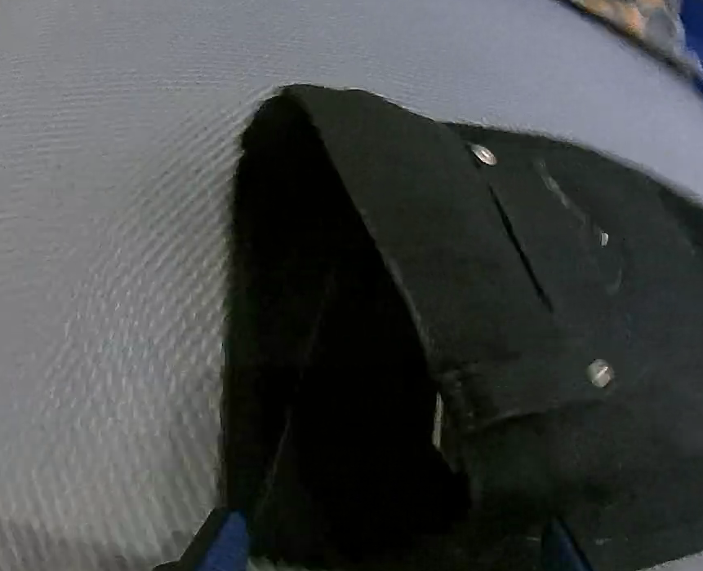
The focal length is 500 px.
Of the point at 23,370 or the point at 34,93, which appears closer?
the point at 23,370

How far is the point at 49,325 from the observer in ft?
0.555

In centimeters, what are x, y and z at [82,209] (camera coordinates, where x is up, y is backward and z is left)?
(3.7, -19.4, 11.5)

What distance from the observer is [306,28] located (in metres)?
0.288

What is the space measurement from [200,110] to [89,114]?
0.186ft

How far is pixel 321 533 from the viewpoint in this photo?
0.158m

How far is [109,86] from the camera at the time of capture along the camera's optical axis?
22.7 centimetres

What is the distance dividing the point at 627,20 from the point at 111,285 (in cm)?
56.9

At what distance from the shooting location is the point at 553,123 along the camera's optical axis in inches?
12.73

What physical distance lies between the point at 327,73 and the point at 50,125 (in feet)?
0.497

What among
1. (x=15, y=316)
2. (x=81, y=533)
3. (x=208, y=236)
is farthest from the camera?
(x=208, y=236)

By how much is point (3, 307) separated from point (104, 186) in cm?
6.8

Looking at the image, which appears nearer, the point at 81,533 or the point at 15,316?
the point at 81,533

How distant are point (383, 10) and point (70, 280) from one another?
27.5 cm

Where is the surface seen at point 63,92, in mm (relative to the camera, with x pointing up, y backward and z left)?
(107, -218, 149)

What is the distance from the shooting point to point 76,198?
0.641ft

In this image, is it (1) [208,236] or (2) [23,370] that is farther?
(1) [208,236]

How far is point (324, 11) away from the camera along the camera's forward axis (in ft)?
0.992

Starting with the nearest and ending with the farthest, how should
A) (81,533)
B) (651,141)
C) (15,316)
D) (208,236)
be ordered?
(81,533) < (15,316) < (208,236) < (651,141)

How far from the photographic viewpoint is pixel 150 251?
19.5cm

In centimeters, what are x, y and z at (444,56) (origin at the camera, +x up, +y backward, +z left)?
(16.0, -31.7, -6.0)

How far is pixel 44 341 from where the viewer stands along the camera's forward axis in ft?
0.544

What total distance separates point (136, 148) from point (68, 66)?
0.082 metres
